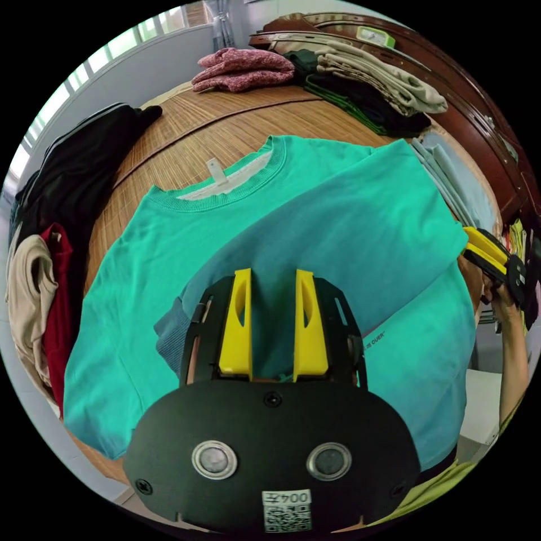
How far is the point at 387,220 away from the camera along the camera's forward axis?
17.9cm

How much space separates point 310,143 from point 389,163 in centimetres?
14.1

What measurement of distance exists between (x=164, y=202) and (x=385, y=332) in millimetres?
359

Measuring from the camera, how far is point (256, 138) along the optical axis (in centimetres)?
23.9

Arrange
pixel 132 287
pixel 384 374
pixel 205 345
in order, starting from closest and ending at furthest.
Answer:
pixel 205 345 < pixel 384 374 < pixel 132 287

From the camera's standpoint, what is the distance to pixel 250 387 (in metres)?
0.049

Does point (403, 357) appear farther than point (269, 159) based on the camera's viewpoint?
No

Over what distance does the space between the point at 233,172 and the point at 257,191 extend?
0.197 feet

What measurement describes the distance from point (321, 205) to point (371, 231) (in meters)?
0.072

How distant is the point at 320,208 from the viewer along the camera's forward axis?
179mm

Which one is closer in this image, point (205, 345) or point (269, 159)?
point (205, 345)

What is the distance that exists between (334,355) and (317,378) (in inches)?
0.53

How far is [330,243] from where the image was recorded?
0.557ft

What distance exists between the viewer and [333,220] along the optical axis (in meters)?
0.175

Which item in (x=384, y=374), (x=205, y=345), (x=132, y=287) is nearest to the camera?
(x=205, y=345)

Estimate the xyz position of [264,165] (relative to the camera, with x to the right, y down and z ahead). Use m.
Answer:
(-0.012, -0.164, 0.207)

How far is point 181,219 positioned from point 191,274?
8.5cm

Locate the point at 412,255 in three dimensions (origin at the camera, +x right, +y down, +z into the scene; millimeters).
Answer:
(191, -26, 164)

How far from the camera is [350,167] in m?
0.190

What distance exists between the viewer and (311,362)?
0.064m

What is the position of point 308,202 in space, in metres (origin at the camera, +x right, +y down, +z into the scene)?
(0.046, -0.090, 0.184)

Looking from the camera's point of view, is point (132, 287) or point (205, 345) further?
point (132, 287)

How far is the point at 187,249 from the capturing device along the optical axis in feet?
0.621
